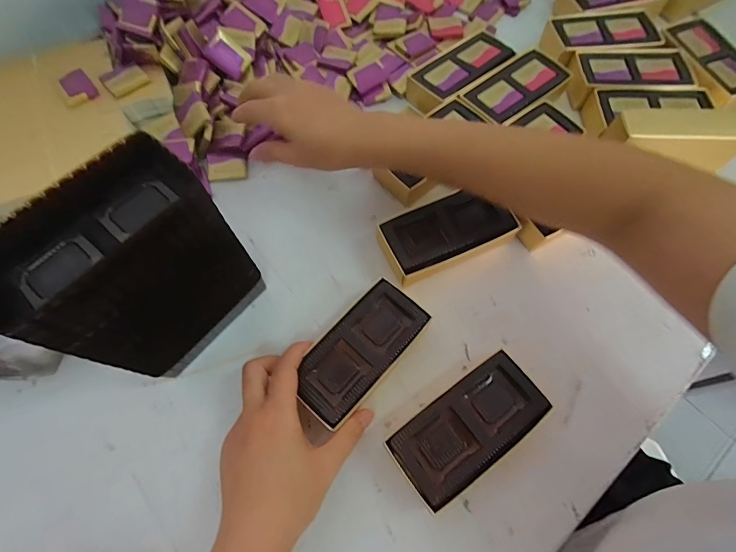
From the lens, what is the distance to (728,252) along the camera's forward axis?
194 mm

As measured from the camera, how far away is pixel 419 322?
29.6cm

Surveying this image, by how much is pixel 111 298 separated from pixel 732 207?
0.338 meters

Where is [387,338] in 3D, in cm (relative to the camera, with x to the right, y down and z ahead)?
(1.5, 5.0, 29.6)

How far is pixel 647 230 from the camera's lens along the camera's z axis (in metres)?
0.225

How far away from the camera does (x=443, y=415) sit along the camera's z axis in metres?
0.267

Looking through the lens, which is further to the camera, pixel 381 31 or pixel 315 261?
pixel 381 31

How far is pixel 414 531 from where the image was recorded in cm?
26.6

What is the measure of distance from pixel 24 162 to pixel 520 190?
0.434 meters

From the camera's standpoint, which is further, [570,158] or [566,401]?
[566,401]

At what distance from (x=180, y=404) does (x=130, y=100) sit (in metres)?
0.300

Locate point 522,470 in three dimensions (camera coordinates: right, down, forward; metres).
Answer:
(0.116, 0.146, 0.279)

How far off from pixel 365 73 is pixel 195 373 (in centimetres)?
35.8

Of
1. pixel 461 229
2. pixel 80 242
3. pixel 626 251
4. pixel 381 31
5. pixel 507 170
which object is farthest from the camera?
pixel 381 31

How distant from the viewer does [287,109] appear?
29.3 centimetres

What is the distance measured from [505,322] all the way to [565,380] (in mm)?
65

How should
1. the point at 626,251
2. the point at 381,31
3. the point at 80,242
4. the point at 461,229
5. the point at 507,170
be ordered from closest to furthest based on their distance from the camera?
the point at 80,242
the point at 626,251
the point at 507,170
the point at 461,229
the point at 381,31

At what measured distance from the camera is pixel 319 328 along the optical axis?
32.5 cm

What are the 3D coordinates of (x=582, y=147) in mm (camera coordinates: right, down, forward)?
(142, -85, 246)

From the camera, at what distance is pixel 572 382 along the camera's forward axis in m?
0.303

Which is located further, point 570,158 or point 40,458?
point 40,458

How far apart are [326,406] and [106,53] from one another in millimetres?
433

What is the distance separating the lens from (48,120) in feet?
1.178
